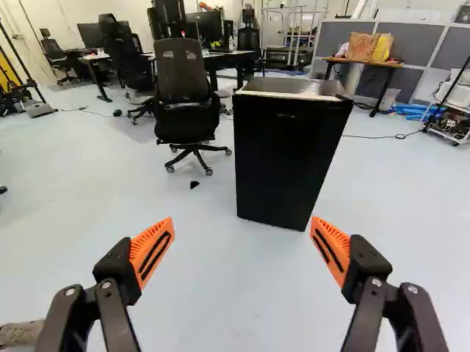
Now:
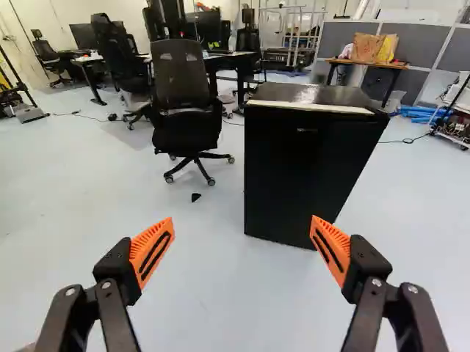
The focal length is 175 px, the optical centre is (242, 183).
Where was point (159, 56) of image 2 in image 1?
[162, 54]
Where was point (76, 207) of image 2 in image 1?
[85, 193]
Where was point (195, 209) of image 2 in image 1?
[194, 196]
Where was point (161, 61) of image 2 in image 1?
[163, 58]
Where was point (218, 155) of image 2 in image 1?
[216, 148]
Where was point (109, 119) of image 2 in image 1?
[114, 114]
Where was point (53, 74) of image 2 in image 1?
[60, 72]
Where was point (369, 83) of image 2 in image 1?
[365, 82]
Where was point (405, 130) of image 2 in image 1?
[398, 126]
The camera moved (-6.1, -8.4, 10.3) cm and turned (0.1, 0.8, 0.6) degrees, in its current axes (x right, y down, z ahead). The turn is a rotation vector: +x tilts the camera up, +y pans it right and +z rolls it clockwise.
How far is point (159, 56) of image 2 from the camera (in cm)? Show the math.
Match in image 1: (162, 54)
Lens distortion: small
With the camera's turn undone = (162, 54) rotated by (-0.1, -0.8, -0.6) degrees = (158, 54)
Shift in y = 54 - 56 = -2 px, too small to triangulate
Estimated depth ≈ 108.7 cm
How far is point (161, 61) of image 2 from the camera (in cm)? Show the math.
Match in image 1: (163, 58)
Lens distortion: small
With the camera's turn undone = (163, 58) rotated by (-0.1, -0.8, -0.6) degrees = (159, 59)
Shift in x = 159 - 161 = -2 px, too small to triangulate
Estimated depth ≈ 110.2 cm
